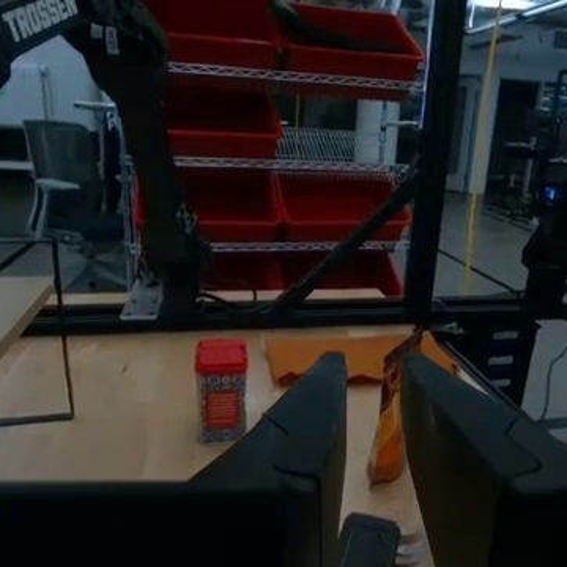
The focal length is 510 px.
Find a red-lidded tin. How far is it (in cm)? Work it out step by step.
Location: (222, 359)
Edge pixels: (221, 339), (221, 441)
Size in the image = 441 − 339 = 102 px
Real size ≈ 9.3 cm
Distance from the camera = focal length × real size ÷ size in the image = 510 × 9.3 ÷ 102 = 46.5 cm
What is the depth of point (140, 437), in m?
0.469
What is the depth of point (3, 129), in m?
4.083
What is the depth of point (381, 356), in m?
0.647
